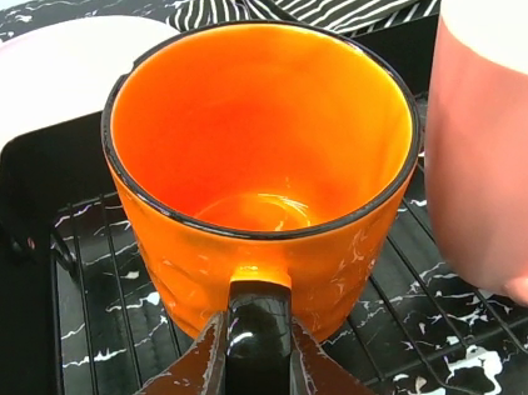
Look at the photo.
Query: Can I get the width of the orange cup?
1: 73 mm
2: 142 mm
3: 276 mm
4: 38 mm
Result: 1
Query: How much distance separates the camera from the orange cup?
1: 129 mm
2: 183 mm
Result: 2
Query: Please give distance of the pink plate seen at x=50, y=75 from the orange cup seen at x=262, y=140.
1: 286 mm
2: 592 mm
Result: 1
